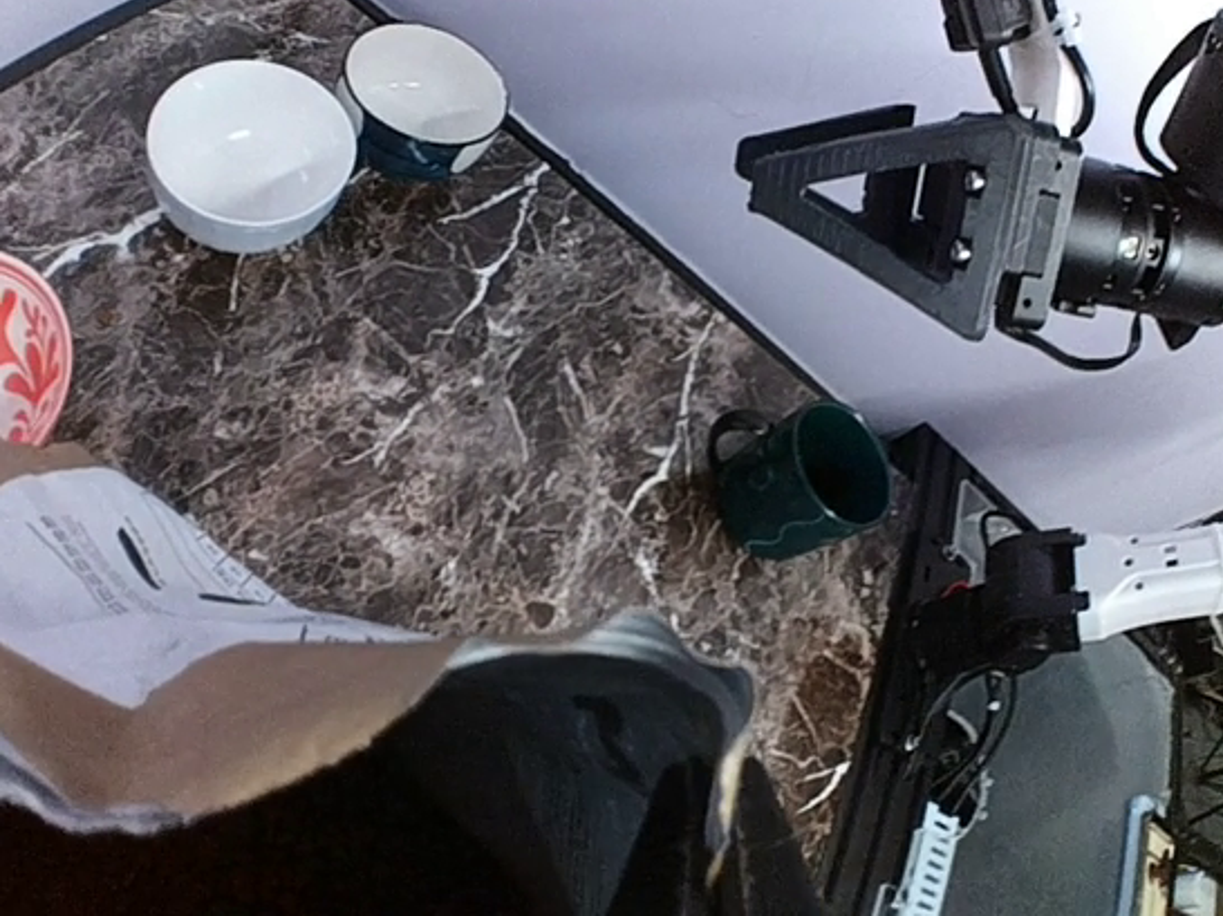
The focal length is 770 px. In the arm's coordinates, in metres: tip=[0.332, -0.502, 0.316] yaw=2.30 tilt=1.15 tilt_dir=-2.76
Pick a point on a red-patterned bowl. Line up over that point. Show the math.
Red-patterned bowl: at (36, 354)
Going straight down, the gripper lands at: (331, 804)
Offset right in the image ≈ -0.191 m
Offset up in the image ≈ 0.154 m
Image right, in the arm's axes = (cos(yaw), sin(yaw)) = (cos(2.30), sin(2.30)) = (-0.666, 0.746)
Image up, in the arm's axes = (-sin(yaw), cos(yaw)) = (-0.746, -0.666)
Move = offset right × image right + offset up × image up = -0.191 × (-0.666, 0.746) + 0.154 × (-0.746, -0.666) = (0.012, -0.245) m
New position = tip + move = (0.332, -0.502) + (0.012, -0.245) = (0.344, -0.747) m
Distance to move = √(0.012² + (-0.245)²) = 0.245 m
Already lined up (within 0.02 m)? 0.245 ≥ 0.02, so no
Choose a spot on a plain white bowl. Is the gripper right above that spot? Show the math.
Plain white bowl: at (251, 144)
Going straight down, the gripper lands at: (331, 804)
Offset right in the image ≈ -0.138 m
Offset up in the image ≈ 0.323 m
Image right, in the arm's axes = (cos(yaw), sin(yaw)) = (cos(2.30), sin(2.30)) = (-0.666, 0.746)
Image up, in the arm's axes = (-sin(yaw), cos(yaw)) = (-0.746, -0.666)
Move = offset right × image right + offset up × image up = -0.138 × (-0.666, 0.746) + 0.323 × (-0.746, -0.666) = (-0.149, -0.318) m
New position = tip + move = (0.332, -0.502) + (-0.149, -0.318) = (0.183, -0.820) m
Distance to move = √((-0.149)² + (-0.318)²) = 0.351 m
Lined up (within 0.02 m)? 0.351 ≥ 0.02, so no
